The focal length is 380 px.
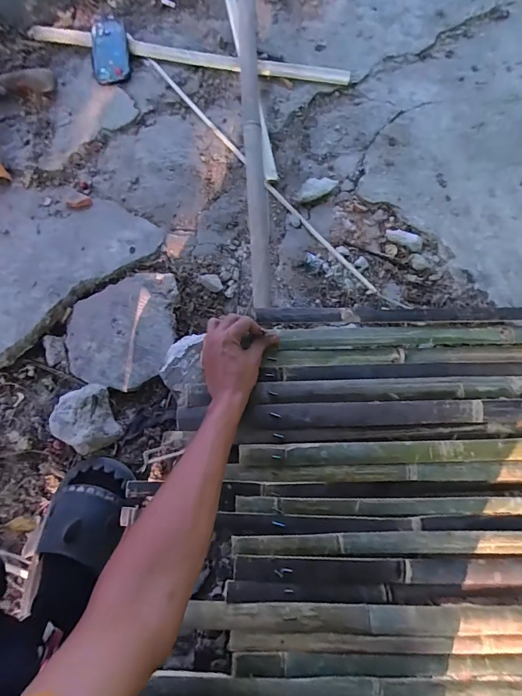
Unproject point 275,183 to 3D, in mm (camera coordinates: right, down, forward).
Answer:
(30, -344, 799)

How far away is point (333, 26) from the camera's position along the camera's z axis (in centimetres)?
93.0

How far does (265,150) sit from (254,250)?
0.962ft

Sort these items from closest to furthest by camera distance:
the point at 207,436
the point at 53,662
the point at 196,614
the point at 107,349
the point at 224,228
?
the point at 53,662 < the point at 207,436 < the point at 196,614 < the point at 107,349 < the point at 224,228

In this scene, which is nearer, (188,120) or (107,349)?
(107,349)

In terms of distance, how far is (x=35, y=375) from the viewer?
66.0cm

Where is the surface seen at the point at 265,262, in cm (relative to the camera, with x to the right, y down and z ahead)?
(0.8, -14.6, 65.3)

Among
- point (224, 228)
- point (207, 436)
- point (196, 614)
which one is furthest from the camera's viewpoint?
point (224, 228)

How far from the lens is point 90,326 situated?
682mm

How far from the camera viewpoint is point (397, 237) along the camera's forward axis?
744 mm

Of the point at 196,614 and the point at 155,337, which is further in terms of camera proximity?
the point at 155,337

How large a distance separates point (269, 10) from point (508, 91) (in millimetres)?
607

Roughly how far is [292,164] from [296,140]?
0.221 ft

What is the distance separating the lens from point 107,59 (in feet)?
2.967

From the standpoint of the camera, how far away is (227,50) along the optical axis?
0.924m

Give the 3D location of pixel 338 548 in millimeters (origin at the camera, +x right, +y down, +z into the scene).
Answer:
(110, 285, 542)

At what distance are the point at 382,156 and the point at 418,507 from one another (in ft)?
2.230

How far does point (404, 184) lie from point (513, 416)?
1.608 feet

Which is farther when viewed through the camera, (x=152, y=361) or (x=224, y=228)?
(x=224, y=228)

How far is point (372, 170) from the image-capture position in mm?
790

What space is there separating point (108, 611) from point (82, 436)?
340 millimetres

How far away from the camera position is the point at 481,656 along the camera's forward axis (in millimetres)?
510

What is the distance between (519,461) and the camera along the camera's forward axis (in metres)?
0.568
